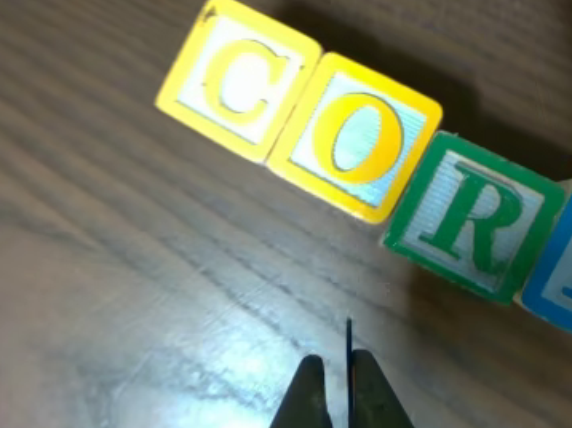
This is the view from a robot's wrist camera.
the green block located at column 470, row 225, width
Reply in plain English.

Probably around 1.2 inches.

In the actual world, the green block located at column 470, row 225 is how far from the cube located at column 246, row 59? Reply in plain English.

The distance is about 2.4 inches.

